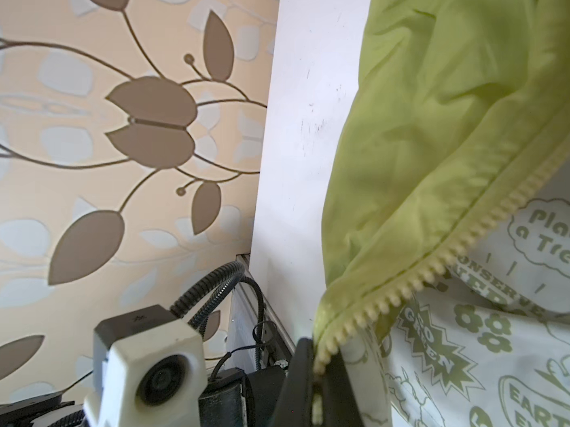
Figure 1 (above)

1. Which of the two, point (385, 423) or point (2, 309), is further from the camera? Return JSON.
{"value": "point (2, 309)"}
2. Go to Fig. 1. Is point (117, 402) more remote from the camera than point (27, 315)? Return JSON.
{"value": false}
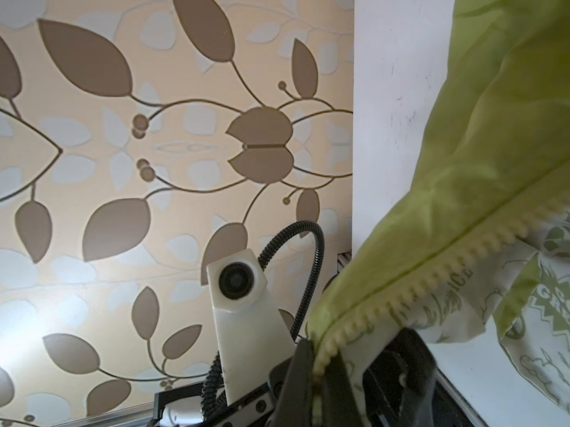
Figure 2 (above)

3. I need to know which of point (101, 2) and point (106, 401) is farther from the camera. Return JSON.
{"value": "point (106, 401)"}
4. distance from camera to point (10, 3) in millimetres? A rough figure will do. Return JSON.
{"value_mm": 474}
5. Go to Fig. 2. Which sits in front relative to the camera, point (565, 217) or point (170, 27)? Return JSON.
{"value": "point (565, 217)"}
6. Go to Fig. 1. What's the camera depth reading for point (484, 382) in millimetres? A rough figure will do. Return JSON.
{"value_mm": 168}
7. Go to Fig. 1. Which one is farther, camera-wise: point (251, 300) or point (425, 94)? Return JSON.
{"value": "point (251, 300)"}
